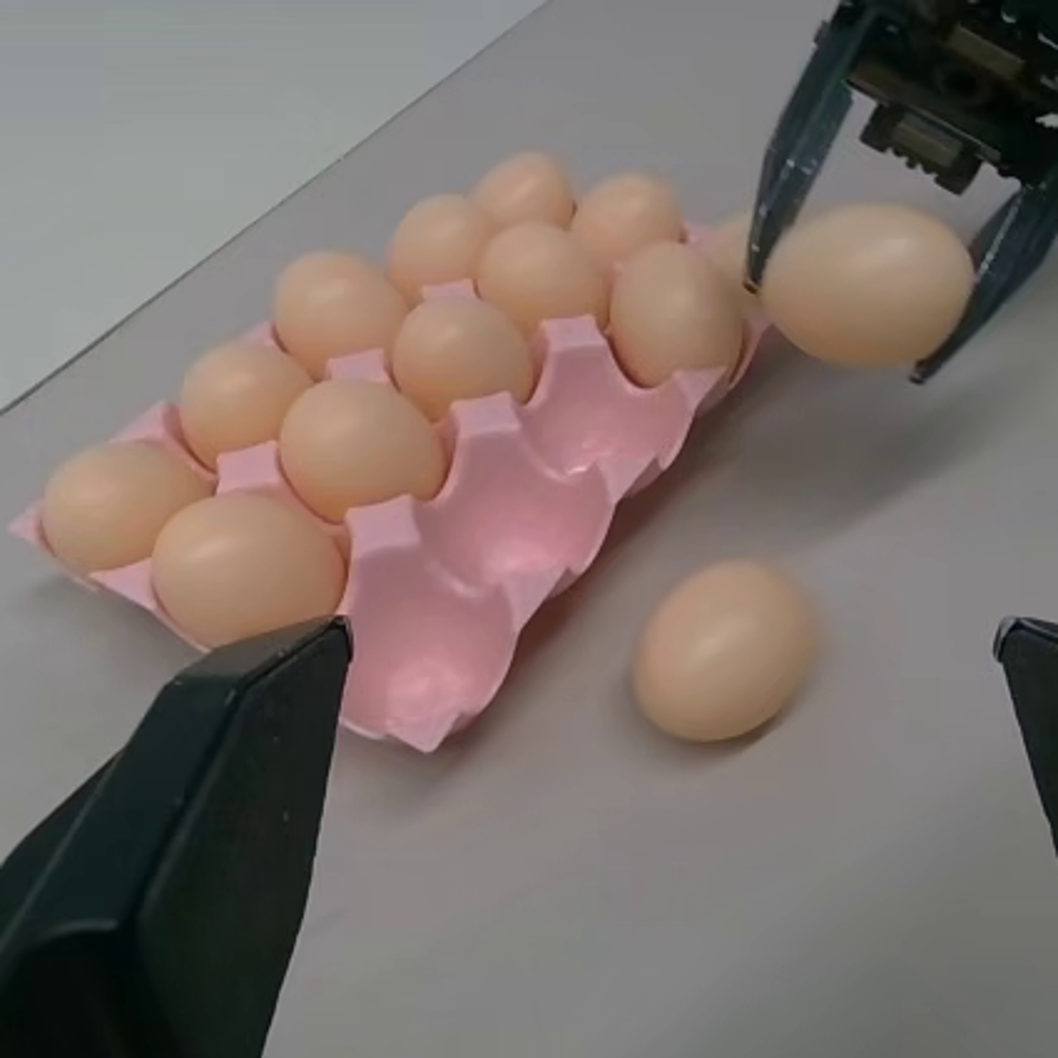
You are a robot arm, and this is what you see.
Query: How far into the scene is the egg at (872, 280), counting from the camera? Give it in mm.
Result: 222
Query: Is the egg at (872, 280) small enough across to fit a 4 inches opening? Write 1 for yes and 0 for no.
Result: 1
